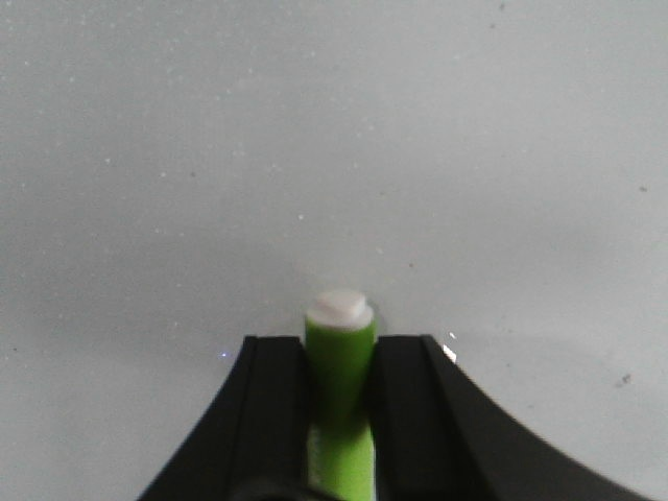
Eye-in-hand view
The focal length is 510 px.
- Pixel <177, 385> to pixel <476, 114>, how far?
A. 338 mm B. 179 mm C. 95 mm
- C. 95 mm
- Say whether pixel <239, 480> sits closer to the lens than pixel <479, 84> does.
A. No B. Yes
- B. Yes
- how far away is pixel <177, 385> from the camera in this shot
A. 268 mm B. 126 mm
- B. 126 mm
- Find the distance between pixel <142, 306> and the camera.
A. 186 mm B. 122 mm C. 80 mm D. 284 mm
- B. 122 mm
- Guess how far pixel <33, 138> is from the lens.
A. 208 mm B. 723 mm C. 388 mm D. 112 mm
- D. 112 mm
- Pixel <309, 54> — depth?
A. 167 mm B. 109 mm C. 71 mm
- B. 109 mm
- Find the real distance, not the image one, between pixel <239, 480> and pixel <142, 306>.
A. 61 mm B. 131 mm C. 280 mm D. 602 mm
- A. 61 mm
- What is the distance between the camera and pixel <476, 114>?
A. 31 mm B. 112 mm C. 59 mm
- B. 112 mm
